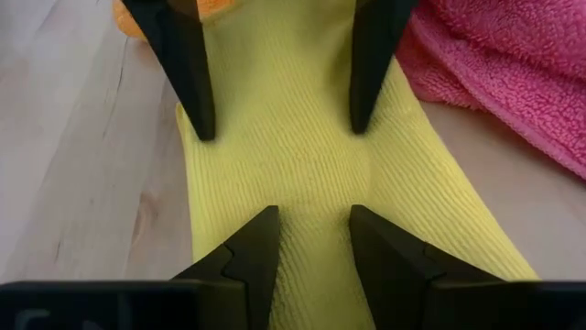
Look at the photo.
Report the depth value at the yellow towel seen at [315, 187].
Measured from the camera, the yellow towel seen at [315, 187] is 11cm away.
What's the range from the camera to the spot at pixel [526, 58]?
The camera depth at the spot at pixel [526, 58] is 12cm.
For this image, determine the depth of the spot at pixel [325, 187].
Measured from the camera, the spot at pixel [325, 187] is 11cm away.
How far off is the spot at pixel [325, 187] from the spot at pixel [220, 93]?
Measured point to point, the spot at pixel [220, 93] and the spot at pixel [325, 187] are 7cm apart.
In three-dimensional space, how far apart are the spot at pixel [121, 36] and the yellow towel seen at [315, 187]?
Taking depth into account, the spot at pixel [121, 36] and the yellow towel seen at [315, 187] are 14cm apart.
